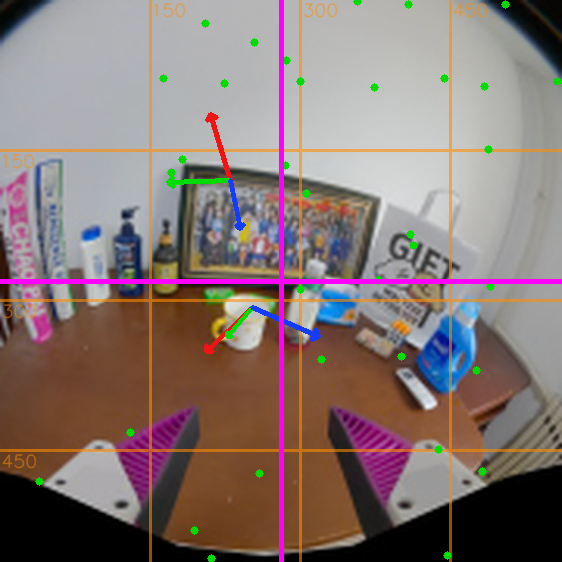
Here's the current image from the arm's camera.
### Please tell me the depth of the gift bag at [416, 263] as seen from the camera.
27.0 inches

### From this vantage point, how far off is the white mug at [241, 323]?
21.1 inches

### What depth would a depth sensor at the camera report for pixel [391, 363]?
25.4 inches

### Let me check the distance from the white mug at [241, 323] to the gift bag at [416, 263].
19.5 inches

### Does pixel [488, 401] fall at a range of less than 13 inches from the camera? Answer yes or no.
no

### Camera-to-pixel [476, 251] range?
22.3 inches

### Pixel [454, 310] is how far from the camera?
24.9 inches

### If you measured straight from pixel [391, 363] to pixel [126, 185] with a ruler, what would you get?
34.7 inches

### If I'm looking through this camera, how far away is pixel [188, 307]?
26.6 inches

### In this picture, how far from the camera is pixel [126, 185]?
26.0 inches

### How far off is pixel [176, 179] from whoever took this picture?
27.5 inches

